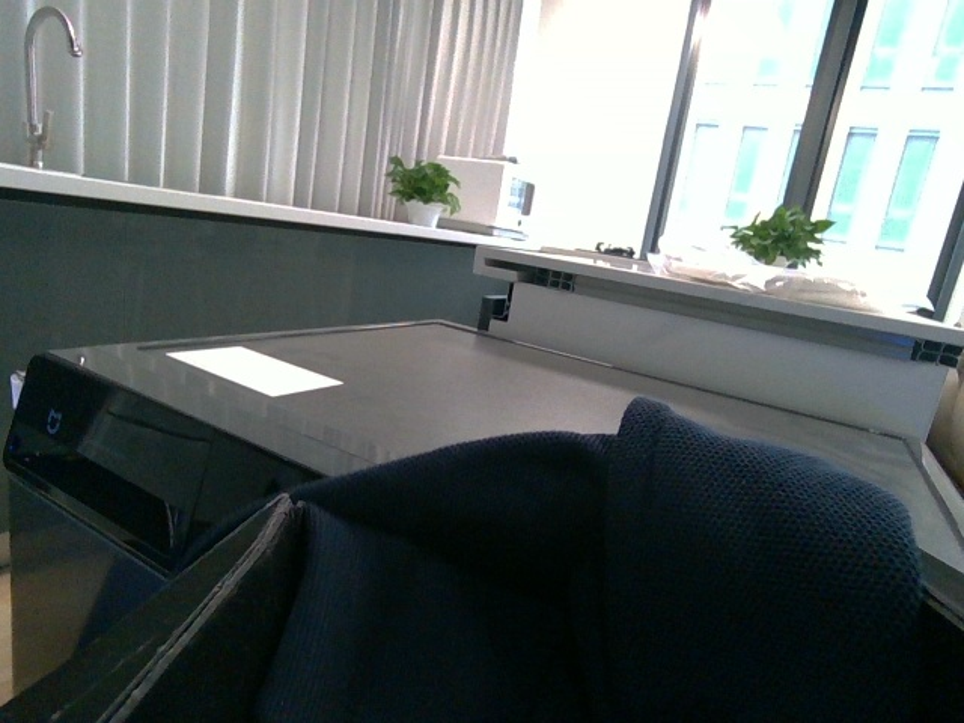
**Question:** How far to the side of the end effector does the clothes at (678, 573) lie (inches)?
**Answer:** I'd say 0.7 inches to the right.

